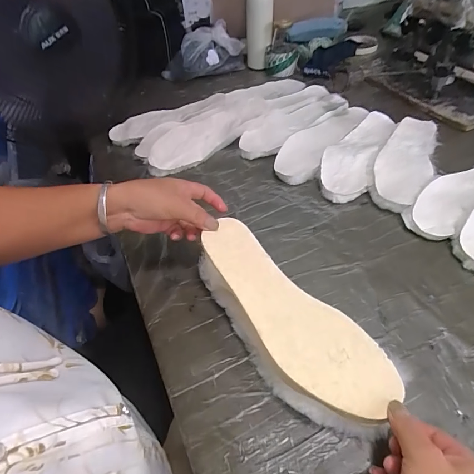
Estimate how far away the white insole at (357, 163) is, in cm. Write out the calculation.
Endpoints: (374, 111), (332, 202)
Physical size: about 18.5 cm
Size in the image = sqrt((374 - 332)^2 + (202 - 111)^2) = 100 px
Focal length: about 340 px
Depth = focal length * physical size / size in the image = 340 * 18.5 / 100 = 62.9 cm
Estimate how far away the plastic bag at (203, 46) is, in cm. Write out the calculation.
Endpoints: (161, 72), (243, 58)
Physical size: about 23.5 cm
Size in the image = sqrt((243 - 161)^2 + (72 - 58)^2) = 83 px
Depth = focal length * physical size / size in the image = 340 * 23.5 / 83 = 96.3 cm
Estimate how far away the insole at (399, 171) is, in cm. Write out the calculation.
Endpoints: (434, 123), (377, 206)
Physical size: about 17.7 cm
Size in the image = sqrt((434 - 377)^2 + (206 - 123)^2) = 101 px
Depth = focal length * physical size / size in the image = 340 * 17.7 / 101 = 59.6 cm
